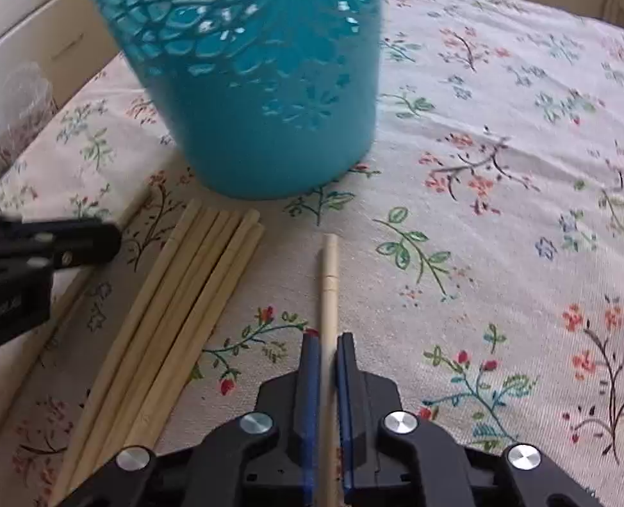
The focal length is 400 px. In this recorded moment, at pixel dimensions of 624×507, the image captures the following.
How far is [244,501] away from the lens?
2.52 inches

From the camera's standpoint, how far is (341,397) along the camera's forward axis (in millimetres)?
92

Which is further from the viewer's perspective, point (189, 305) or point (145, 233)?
point (145, 233)

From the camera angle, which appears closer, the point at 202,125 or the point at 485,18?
the point at 202,125

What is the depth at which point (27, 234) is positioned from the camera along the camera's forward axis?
0.408 ft

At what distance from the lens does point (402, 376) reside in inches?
4.78

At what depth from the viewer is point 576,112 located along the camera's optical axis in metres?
0.179

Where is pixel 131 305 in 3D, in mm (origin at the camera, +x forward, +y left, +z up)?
(151, 75, -21)

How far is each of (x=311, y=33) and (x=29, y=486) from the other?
19.8 cm

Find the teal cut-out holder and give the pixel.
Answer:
[252, 34]

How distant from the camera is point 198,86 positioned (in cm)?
11.9

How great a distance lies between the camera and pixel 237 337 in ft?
0.453

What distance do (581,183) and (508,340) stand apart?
92mm

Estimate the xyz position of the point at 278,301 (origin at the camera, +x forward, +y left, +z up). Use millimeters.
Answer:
(144, 12, -18)

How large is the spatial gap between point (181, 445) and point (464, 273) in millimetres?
118

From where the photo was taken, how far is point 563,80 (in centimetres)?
19.6

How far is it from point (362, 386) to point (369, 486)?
0.102 feet

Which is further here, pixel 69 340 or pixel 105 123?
pixel 105 123
